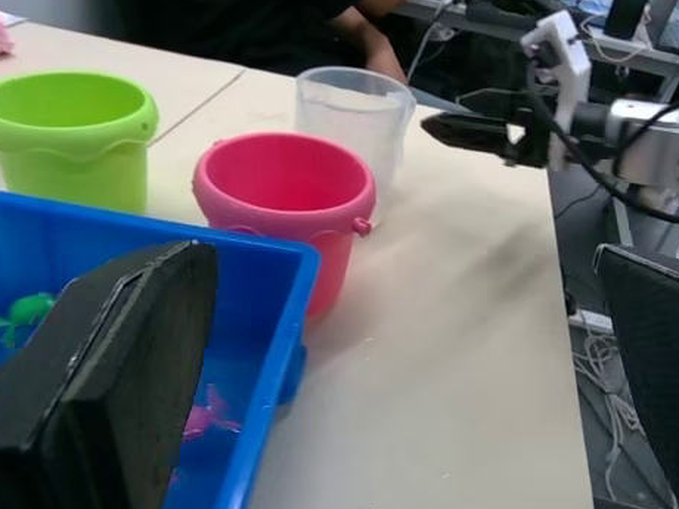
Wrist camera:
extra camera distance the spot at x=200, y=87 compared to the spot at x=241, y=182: 29.0cm
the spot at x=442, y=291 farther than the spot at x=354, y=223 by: 9.3cm
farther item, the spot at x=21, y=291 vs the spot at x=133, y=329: The spot at x=21, y=291
